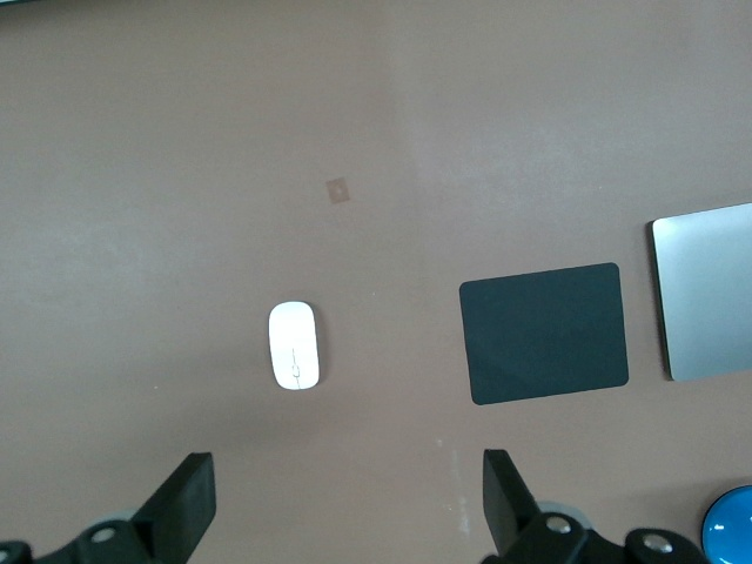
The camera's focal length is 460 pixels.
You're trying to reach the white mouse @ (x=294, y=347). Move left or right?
Left.

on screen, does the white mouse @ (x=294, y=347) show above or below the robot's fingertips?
Above.

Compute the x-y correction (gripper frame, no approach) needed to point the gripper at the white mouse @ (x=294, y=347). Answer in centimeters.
9.8 cm to the left; 5.0 cm down.

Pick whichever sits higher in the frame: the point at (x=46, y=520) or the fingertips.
The fingertips.

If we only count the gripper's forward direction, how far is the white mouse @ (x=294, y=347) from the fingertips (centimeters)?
40.8 cm.

